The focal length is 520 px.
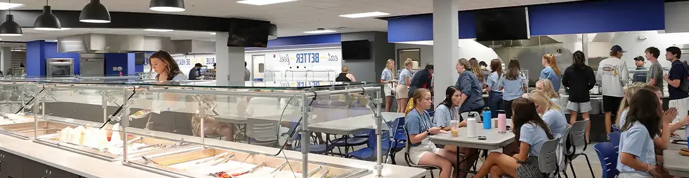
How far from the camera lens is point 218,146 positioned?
315 centimetres

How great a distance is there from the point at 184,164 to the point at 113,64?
16.6m

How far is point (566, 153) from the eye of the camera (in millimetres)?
4561

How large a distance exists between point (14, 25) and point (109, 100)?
132 inches

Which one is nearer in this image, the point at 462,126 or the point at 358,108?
the point at 358,108

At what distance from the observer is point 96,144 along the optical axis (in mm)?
3610

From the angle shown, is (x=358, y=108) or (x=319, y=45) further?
(x=319, y=45)

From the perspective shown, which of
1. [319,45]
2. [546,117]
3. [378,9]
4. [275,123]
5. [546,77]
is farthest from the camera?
[319,45]

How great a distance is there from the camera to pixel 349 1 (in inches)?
318

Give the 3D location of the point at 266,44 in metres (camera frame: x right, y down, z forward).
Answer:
(-1.72, -0.98, 11.68)

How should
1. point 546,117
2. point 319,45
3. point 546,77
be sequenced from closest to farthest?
point 546,117
point 546,77
point 319,45

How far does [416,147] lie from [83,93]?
272 centimetres

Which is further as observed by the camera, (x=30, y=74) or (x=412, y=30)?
(x=30, y=74)

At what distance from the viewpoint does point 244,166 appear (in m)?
2.91

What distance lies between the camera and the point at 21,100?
193 inches

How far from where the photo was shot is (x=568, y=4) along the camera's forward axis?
8557 millimetres

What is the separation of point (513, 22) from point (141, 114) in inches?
294

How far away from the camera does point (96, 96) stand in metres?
3.82

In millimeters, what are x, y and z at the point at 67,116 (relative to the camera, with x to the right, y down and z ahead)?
(-2194, 220, 4299)

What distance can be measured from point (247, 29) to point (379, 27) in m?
3.74

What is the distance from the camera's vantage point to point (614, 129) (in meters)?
5.09

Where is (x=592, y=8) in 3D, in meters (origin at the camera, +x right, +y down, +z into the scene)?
(4.07, -1.33, 8.35)

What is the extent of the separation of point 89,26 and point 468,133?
352 inches
